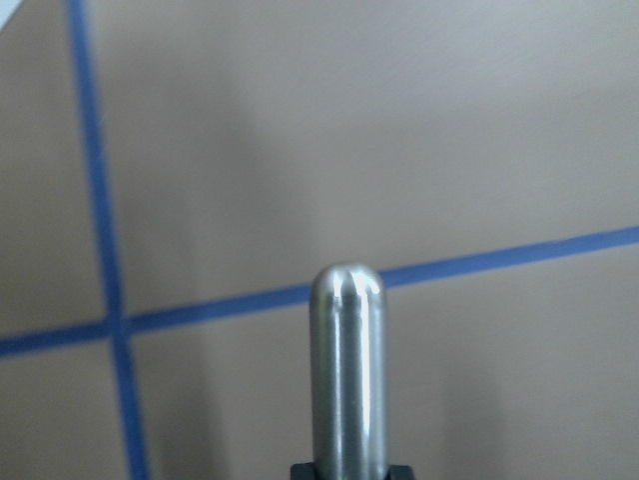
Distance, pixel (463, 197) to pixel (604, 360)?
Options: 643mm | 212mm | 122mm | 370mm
122mm
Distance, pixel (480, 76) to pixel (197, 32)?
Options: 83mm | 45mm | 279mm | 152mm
152mm
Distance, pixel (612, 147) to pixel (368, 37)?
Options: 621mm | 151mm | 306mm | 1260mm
151mm
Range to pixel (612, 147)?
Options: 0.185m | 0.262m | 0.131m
0.262m
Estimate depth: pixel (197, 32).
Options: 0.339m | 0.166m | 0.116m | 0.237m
0.237m
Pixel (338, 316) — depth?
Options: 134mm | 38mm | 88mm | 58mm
134mm
